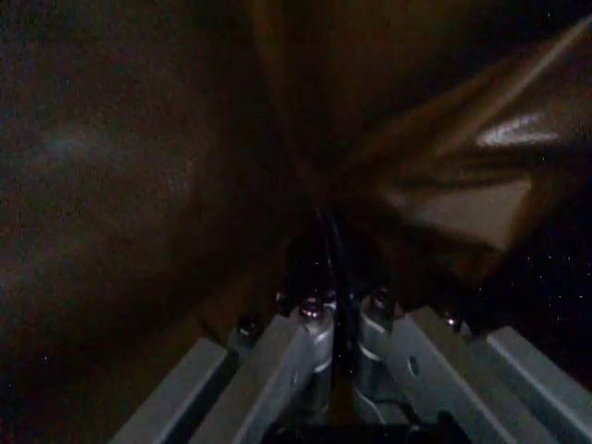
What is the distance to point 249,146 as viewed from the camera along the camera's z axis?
5.48 inches

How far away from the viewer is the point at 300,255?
0.111m
